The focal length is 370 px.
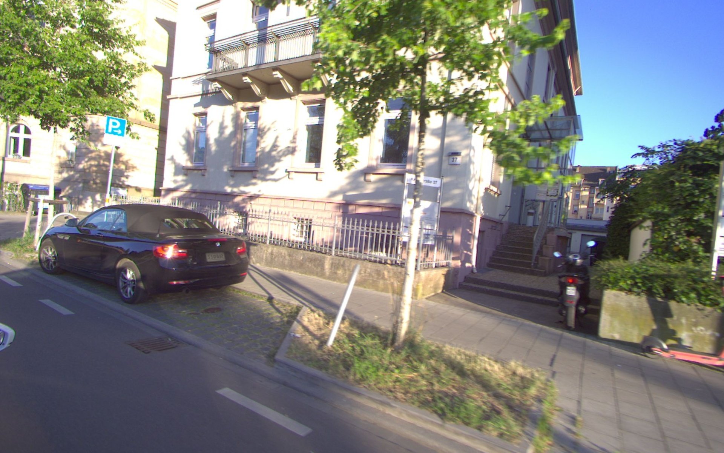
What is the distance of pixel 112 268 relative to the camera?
18.8 ft

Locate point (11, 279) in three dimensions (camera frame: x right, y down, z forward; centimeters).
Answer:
(-614, 71, 649)

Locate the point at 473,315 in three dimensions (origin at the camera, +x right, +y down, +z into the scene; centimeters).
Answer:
(190, 131, 647)

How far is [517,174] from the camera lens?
2837 mm

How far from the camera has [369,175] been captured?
1010 centimetres

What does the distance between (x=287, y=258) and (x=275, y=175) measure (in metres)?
4.09

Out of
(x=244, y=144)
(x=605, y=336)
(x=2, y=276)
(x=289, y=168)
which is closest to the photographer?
(x=605, y=336)

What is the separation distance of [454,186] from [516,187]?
232 inches

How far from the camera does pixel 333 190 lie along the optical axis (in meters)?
10.9

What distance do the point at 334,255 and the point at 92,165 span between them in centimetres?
1811

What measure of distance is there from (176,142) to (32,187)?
8369 millimetres

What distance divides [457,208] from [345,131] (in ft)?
18.3

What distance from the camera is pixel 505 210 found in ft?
41.6

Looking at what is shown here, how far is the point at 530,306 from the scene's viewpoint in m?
7.64

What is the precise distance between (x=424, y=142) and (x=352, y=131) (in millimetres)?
786

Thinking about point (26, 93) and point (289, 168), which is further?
point (289, 168)

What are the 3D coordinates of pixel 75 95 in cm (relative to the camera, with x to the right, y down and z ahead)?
(-690, -325, 890)

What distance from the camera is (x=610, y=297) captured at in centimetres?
547

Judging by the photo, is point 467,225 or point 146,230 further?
point 467,225

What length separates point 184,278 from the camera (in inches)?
210

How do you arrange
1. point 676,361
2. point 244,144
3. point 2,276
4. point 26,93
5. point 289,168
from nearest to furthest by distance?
point 676,361, point 2,276, point 26,93, point 289,168, point 244,144

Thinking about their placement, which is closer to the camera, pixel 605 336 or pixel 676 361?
pixel 676 361

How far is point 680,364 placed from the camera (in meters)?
4.87
